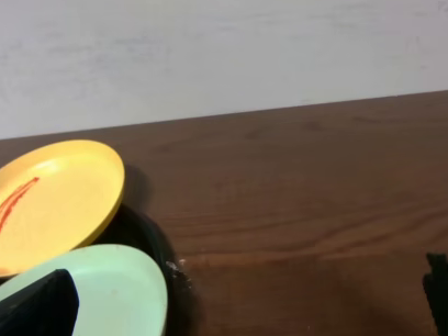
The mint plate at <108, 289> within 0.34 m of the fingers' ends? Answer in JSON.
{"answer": true}
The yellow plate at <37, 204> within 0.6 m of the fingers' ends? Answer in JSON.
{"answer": true}
